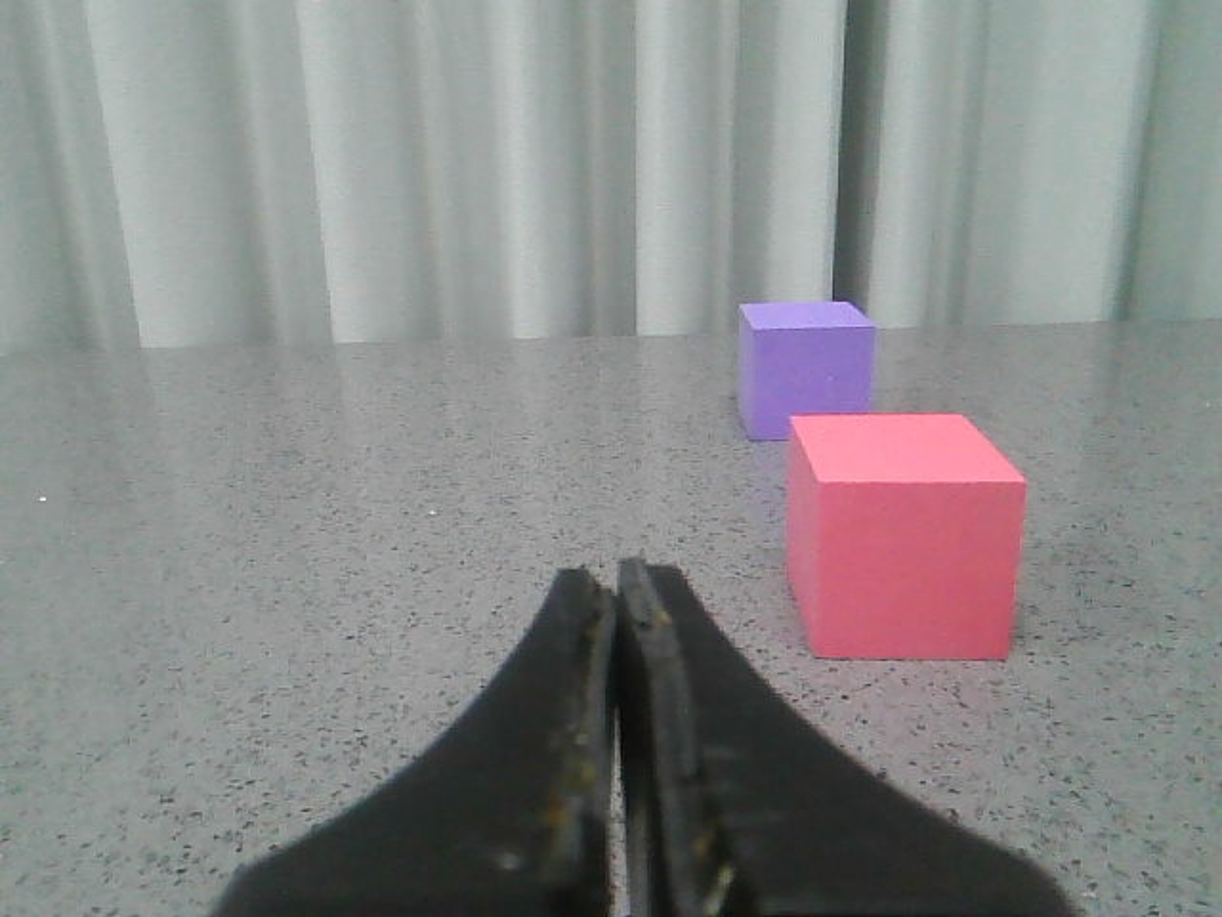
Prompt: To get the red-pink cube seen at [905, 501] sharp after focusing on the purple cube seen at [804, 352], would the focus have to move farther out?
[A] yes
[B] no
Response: B

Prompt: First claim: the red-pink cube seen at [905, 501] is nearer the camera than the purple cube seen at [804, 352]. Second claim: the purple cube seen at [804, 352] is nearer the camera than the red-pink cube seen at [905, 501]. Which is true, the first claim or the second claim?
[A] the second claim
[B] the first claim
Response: B

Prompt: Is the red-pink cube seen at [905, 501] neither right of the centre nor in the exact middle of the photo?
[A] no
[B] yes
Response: A

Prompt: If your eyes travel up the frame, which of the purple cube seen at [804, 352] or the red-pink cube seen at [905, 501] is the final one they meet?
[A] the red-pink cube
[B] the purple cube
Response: B

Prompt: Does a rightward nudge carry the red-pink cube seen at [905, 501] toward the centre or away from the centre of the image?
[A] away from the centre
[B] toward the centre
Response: A

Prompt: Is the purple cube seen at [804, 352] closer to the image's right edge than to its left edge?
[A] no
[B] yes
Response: B

